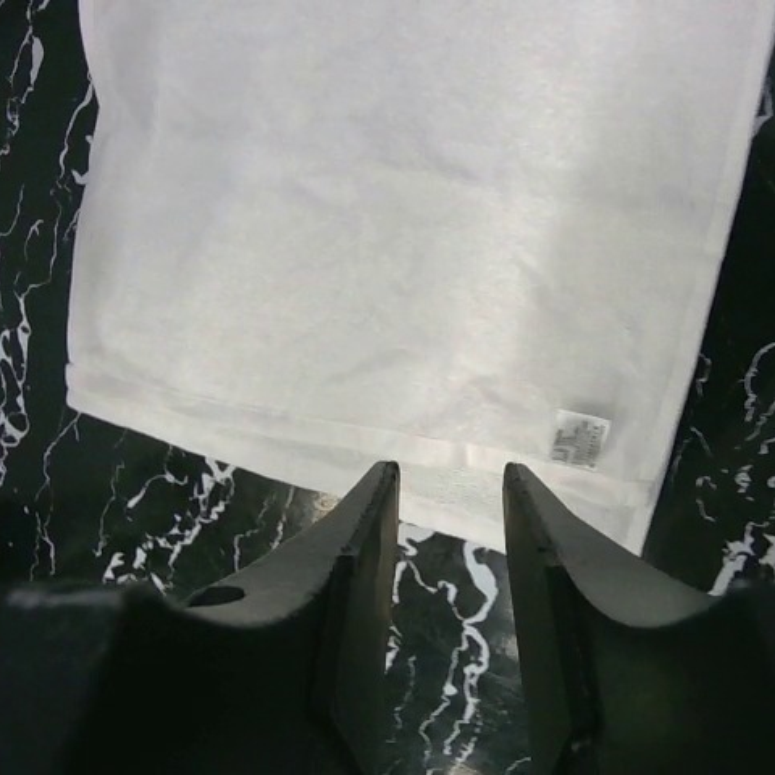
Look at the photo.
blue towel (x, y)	blue towel not visible
towel (x, y)	column 402, row 242
the label width across	1.0 inches
